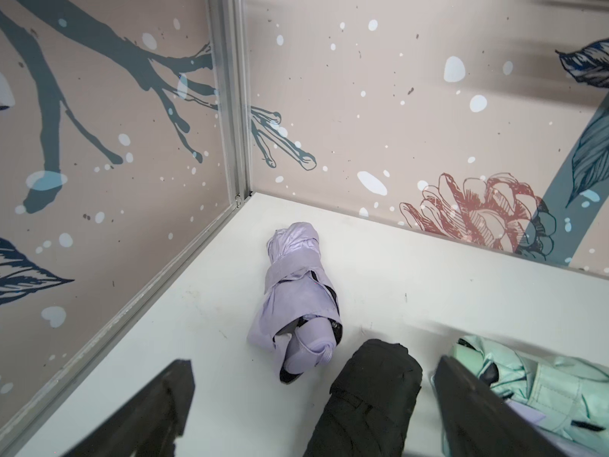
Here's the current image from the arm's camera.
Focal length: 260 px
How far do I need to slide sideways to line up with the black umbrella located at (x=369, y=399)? Right by 4.4 cm.
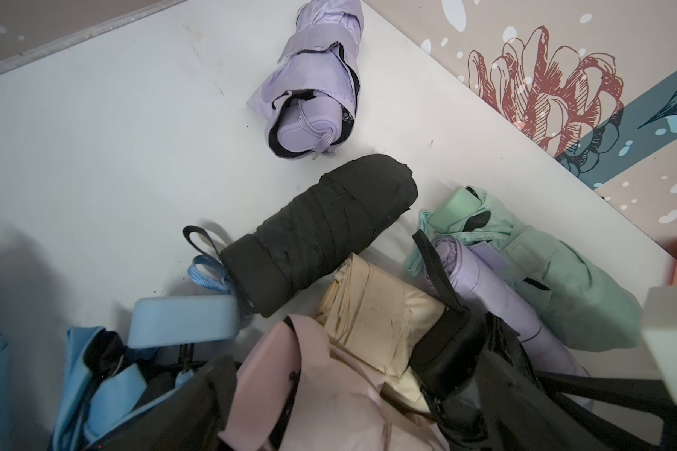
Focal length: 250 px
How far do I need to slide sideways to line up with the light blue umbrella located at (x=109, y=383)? Left by 10.9 cm.
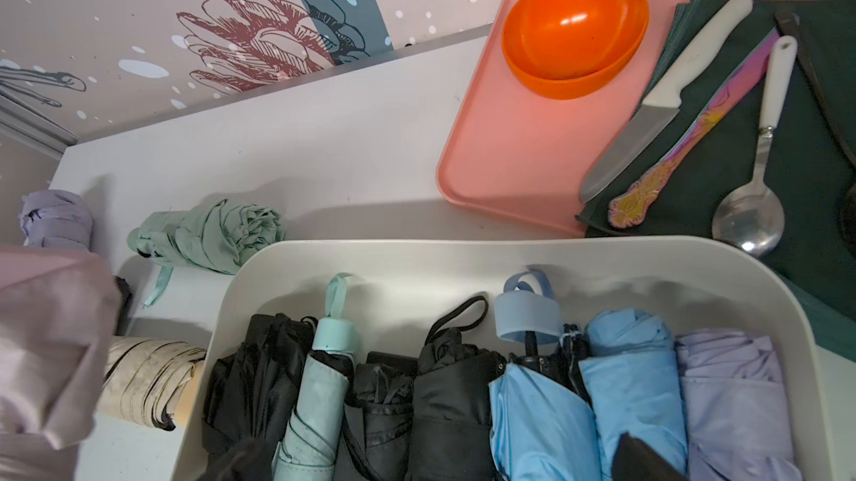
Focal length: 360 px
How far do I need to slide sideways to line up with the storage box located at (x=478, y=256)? Right by 2.7 cm.
